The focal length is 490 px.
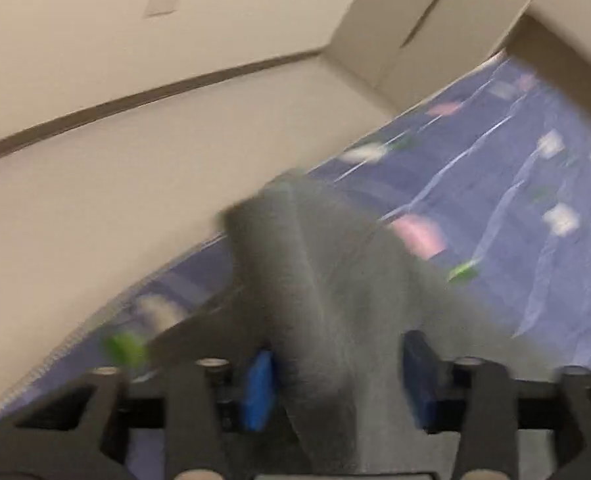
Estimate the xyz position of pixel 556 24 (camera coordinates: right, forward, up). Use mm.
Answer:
(867, 1359, 731)

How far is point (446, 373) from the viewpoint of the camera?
0.336ft

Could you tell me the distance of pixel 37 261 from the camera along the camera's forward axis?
79.4 cm

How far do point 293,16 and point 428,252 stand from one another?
1.325 meters

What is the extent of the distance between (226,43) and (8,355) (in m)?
0.984

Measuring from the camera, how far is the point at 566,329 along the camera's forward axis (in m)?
0.364

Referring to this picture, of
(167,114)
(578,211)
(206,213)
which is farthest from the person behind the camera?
(167,114)

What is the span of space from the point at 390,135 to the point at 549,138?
38.4cm

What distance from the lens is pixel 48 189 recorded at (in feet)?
2.931

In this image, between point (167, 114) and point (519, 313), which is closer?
point (519, 313)

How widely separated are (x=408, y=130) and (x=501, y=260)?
21.1 centimetres

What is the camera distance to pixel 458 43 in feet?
5.088

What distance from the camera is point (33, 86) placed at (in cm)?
83.5

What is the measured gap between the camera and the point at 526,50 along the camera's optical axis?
1.606 m

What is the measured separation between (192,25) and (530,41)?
1.254 metres

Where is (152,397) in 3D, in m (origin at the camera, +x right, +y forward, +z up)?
(-0.029, 0.092, -0.031)

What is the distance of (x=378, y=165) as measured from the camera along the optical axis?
0.428 meters

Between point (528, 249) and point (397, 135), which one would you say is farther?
point (397, 135)

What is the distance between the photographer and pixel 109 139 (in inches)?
41.56

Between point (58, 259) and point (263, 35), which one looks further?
point (263, 35)

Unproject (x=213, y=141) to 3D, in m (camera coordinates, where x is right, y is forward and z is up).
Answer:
(-0.211, 1.222, 0.250)

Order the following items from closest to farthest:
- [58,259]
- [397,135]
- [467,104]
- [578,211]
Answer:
[397,135], [578,211], [467,104], [58,259]

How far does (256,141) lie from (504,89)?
0.695 m
